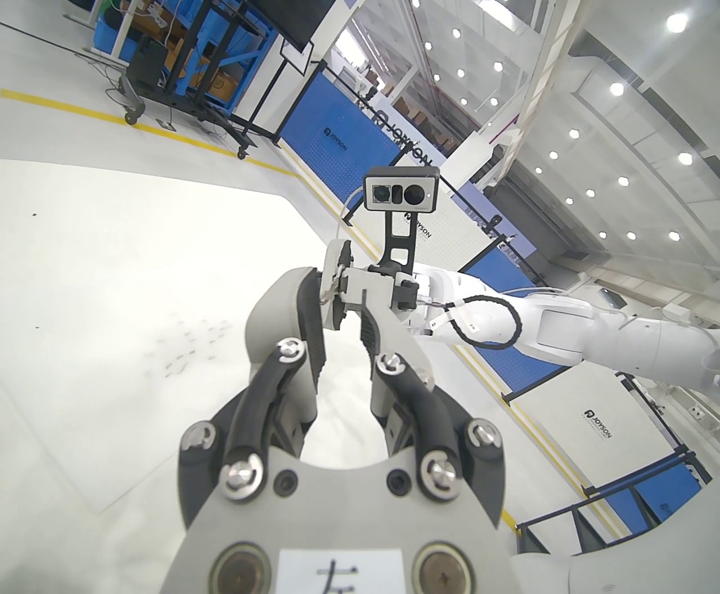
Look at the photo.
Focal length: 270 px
Measured from the camera, the closer of the point at [533, 361] and the point at [229, 414] is the point at [229, 414].
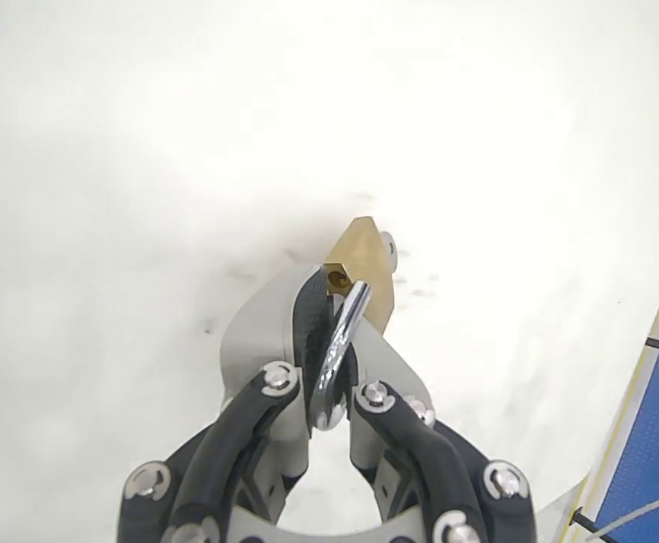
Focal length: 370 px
Measured from the camera, the closer of the point at [482, 56] and the desk seen at [89, 128] is the desk seen at [89, 128].
